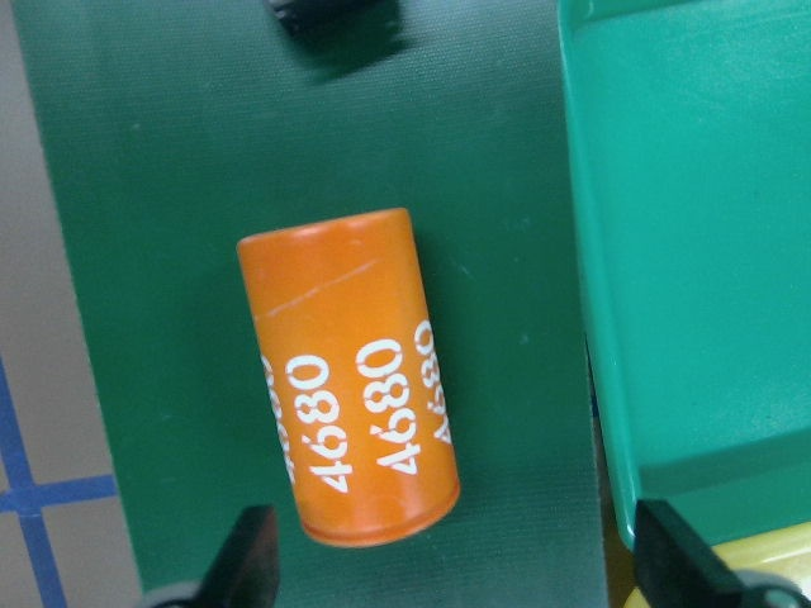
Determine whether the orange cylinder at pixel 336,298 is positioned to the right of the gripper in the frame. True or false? False.
